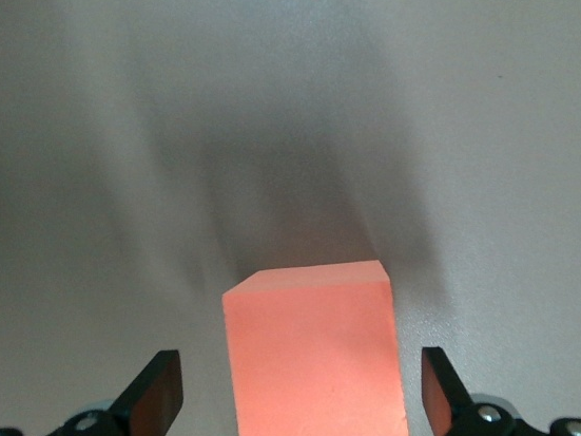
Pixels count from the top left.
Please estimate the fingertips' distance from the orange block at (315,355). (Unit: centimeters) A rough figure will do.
Measured at the fingertips, my distance to the orange block at (315,355) is 2 centimeters.
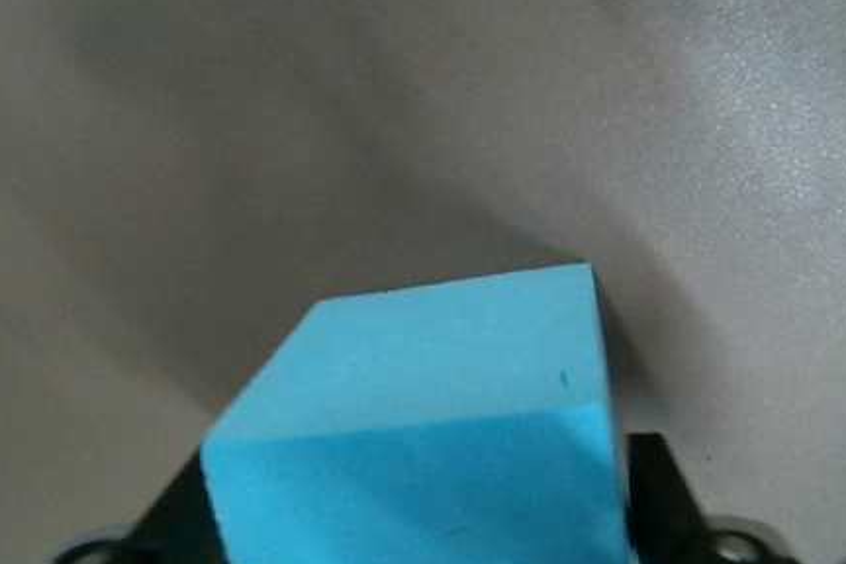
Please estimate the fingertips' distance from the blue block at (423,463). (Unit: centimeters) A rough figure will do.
Measured at the fingertips, my distance to the blue block at (423,463) is 7 centimeters.
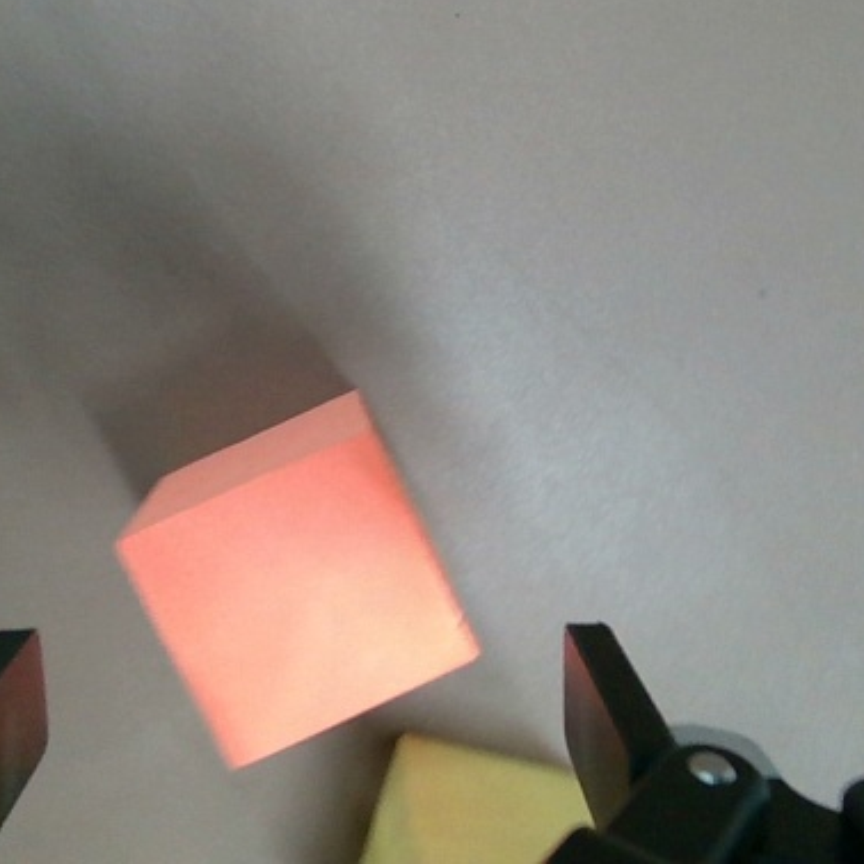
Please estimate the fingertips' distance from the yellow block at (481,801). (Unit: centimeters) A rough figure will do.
Measured at the fingertips, my distance to the yellow block at (481,801) is 11 centimeters.
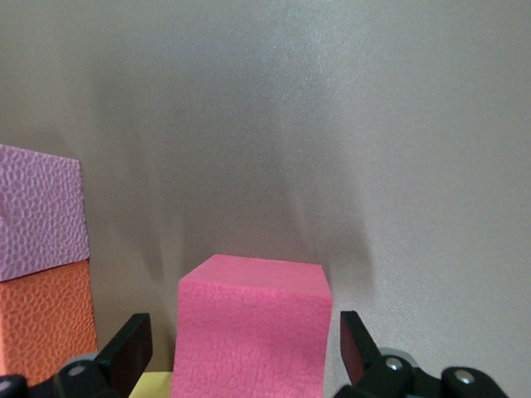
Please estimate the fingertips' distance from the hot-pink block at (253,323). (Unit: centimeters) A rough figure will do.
Measured at the fingertips, my distance to the hot-pink block at (253,323) is 4 centimeters.
